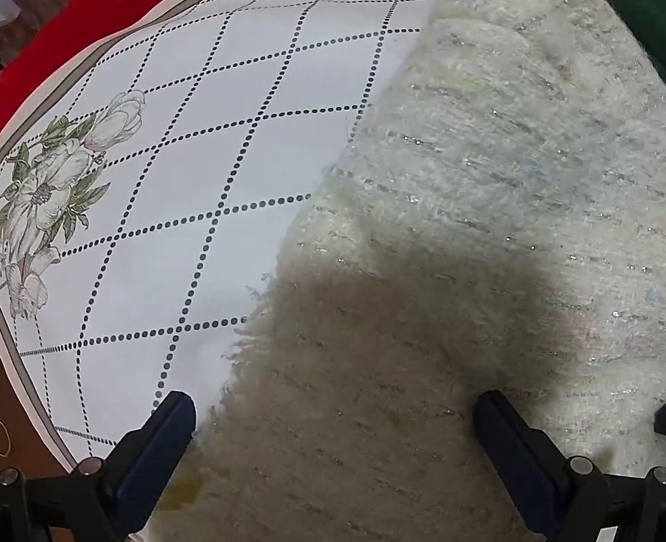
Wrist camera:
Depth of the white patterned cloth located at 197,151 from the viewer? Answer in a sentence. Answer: I'd say 5.6 in.
